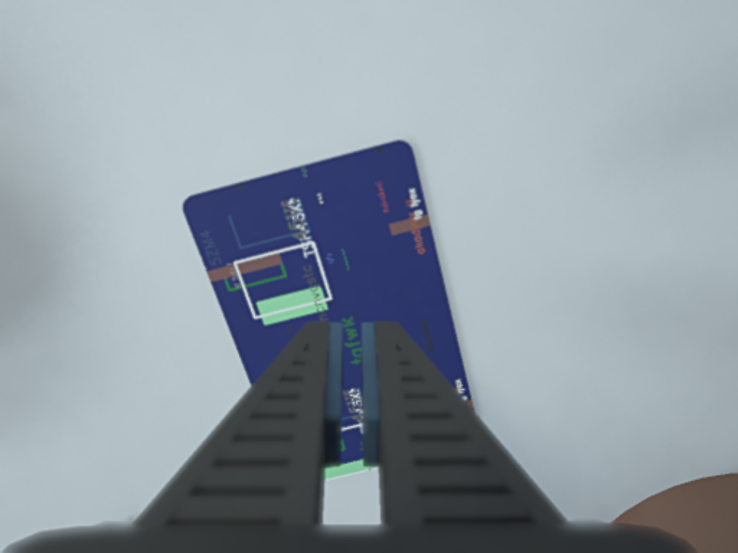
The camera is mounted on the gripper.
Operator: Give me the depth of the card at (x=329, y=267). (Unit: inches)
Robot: It's 6.1 inches away.
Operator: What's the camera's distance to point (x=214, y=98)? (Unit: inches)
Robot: Roughly 5.5 inches from the viewpoint.
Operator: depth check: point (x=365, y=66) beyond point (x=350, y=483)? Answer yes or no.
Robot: No.
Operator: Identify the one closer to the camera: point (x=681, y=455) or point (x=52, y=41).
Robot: Going with point (x=52, y=41).
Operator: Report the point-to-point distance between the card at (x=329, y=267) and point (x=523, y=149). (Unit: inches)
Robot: That's roughly 2.1 inches.
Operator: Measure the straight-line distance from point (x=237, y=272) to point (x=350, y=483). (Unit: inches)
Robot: Estimated: 2.7 inches.
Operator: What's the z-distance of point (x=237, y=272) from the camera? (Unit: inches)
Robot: It's 6.1 inches away.
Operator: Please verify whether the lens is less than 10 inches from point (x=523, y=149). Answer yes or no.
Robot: Yes.
